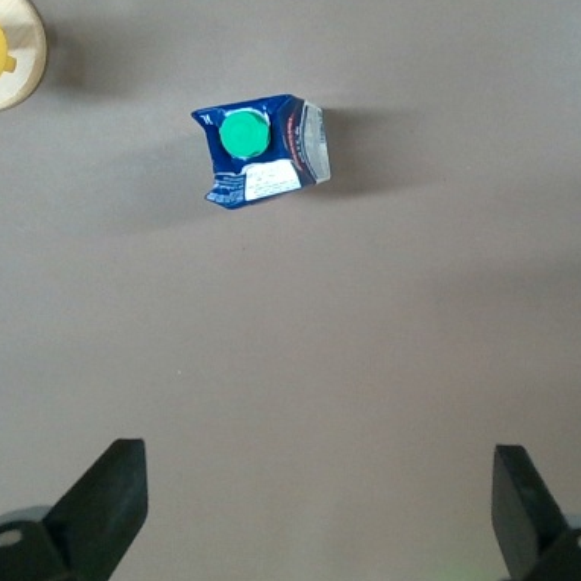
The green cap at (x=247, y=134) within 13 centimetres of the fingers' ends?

nope

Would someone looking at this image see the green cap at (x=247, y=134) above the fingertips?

yep

